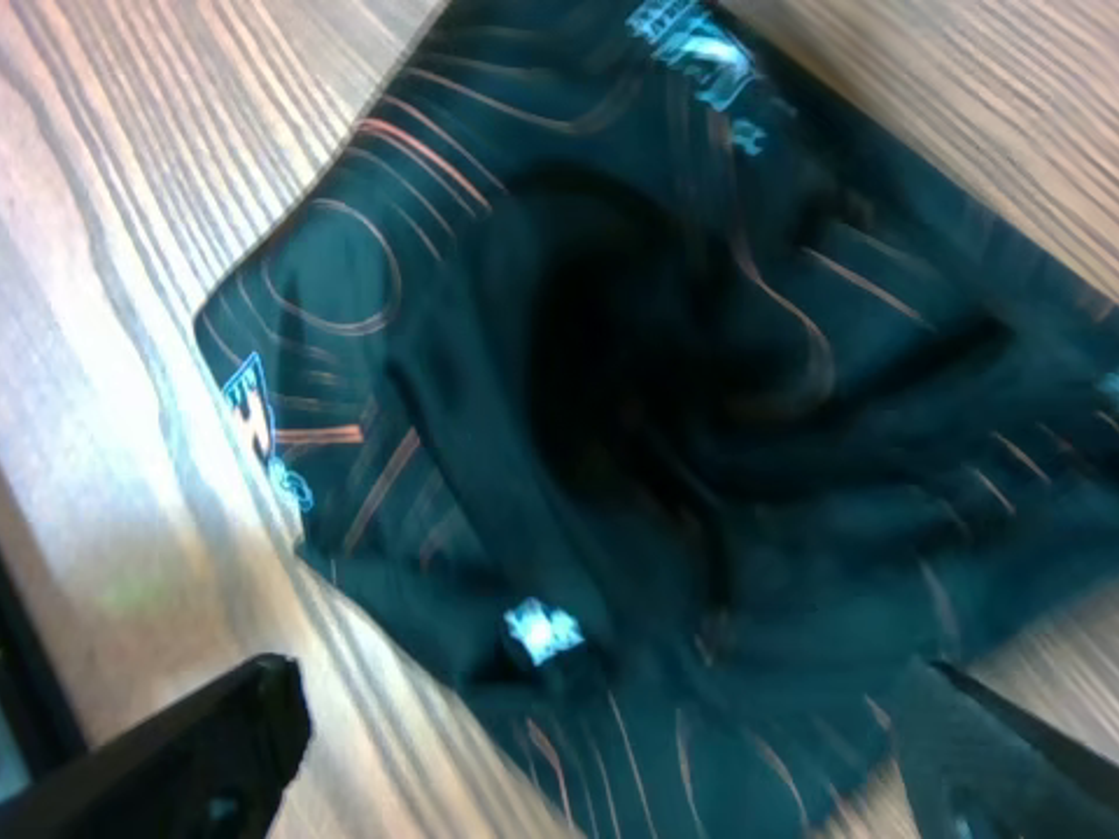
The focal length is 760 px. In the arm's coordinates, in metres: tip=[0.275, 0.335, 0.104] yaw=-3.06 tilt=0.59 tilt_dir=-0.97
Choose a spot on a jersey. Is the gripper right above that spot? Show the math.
Jersey: at (747, 420)
Where the gripper would land: (733, 581)
Offset right in the image ≈ 0.004 m
Offset up in the image ≈ 0.042 m
Image right, in the arm's axes = (cos(yaw), sin(yaw)) = (cos(-3.06), sin(-3.06)) = (-0.997, -0.082)
Image up, in the arm's axes = (-sin(yaw), cos(yaw)) = (0.082, -0.997)
Move = offset right × image right + offset up × image up = 0.004 × (-0.997, -0.082) + 0.042 × (0.082, -0.997) = (-0.001, -0.042) m
Target = tip + move = (0.275, 0.335) + (-0.001, -0.042) = (0.274, 0.293) m
Length of the move = √((-0.001)² + (-0.042)²) = 0.042 m
Lined up (within 0.02 m)? 0.042 ≥ 0.02, so no
